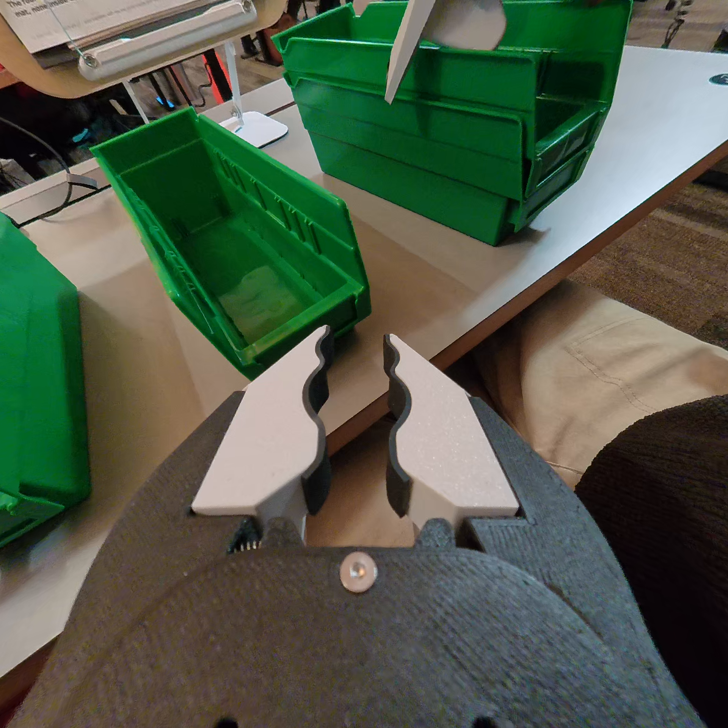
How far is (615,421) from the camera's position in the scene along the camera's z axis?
24.0cm

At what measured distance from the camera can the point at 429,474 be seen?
70 millimetres

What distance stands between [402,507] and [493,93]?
247 mm

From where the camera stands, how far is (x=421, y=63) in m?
0.212

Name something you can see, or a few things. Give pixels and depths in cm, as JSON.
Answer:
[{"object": "single green bin", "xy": [220, 244], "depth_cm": 35.1}, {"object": "clipped sheet", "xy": [65, 21], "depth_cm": 31.4}]

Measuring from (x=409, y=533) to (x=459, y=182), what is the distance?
0.930ft

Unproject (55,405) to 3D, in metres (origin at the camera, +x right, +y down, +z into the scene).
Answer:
(-0.221, 0.030, 0.219)

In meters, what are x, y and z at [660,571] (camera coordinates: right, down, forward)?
(0.138, 0.097, 0.142)

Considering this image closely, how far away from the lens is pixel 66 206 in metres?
0.469

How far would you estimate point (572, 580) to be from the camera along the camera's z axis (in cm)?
5.3

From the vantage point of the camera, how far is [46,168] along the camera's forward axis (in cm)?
193.5

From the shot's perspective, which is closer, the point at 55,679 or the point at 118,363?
the point at 55,679

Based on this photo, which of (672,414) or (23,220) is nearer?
(672,414)

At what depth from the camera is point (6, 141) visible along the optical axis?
4.740 ft

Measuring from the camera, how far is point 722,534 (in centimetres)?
12.6

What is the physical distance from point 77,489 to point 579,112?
0.446 m

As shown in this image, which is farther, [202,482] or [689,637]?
[689,637]

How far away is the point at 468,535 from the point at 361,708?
3.4 centimetres
